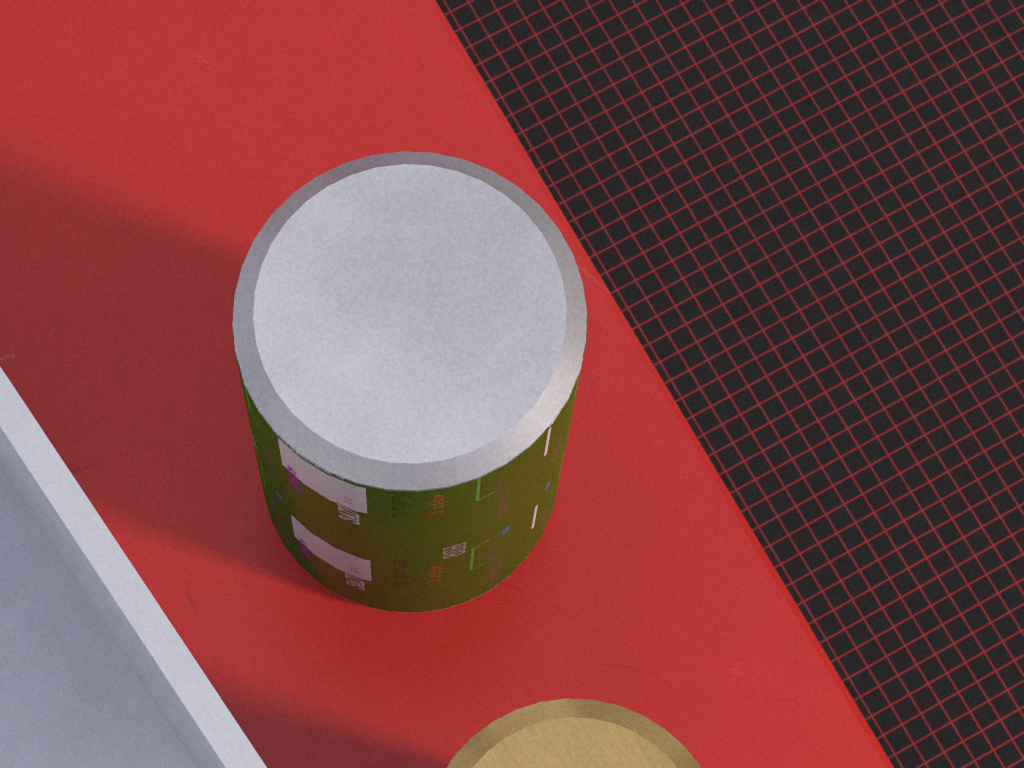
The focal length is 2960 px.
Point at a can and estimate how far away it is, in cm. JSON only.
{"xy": [409, 376], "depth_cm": 54.4}
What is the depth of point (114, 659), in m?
0.65
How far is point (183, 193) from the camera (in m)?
0.68
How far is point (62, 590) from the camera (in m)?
0.65
